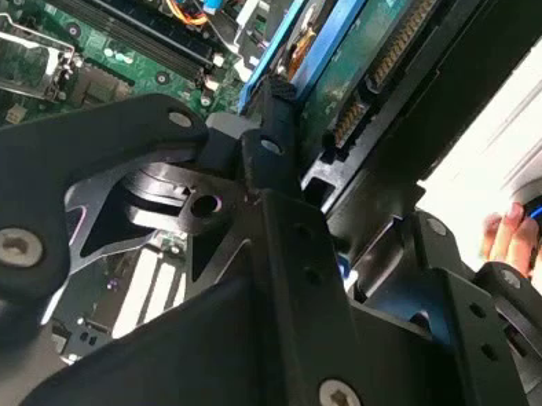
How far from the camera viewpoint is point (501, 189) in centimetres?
49.7

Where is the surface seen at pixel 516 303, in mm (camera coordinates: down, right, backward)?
(20, 49, -110)

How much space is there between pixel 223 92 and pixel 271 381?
1.266 feet

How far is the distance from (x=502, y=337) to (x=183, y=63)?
364 millimetres

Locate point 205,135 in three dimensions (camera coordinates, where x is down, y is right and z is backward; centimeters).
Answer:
(-1.4, -1.4, -11.3)

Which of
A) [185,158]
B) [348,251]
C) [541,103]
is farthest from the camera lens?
[541,103]

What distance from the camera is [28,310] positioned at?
0.218 feet

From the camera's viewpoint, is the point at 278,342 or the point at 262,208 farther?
the point at 262,208

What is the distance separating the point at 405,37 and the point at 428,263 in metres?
0.047

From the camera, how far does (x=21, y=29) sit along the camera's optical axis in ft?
1.311

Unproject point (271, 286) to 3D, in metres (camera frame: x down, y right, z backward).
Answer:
(0.012, 0.000, -0.078)

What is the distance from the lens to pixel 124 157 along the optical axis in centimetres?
9.5

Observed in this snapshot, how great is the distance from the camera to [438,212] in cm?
51.5

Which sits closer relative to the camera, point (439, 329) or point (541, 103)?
point (439, 329)

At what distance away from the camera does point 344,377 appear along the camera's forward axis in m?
0.068

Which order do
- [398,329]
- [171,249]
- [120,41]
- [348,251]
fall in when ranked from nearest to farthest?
[398,329]
[348,251]
[120,41]
[171,249]

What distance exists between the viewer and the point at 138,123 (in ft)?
0.339

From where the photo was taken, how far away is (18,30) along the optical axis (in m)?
0.399

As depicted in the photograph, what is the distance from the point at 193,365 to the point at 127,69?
39.4 cm

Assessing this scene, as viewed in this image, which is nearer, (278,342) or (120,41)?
(278,342)

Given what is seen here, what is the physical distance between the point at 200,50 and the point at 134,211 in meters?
0.309

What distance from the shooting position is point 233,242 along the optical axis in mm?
101

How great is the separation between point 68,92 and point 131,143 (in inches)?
14.85
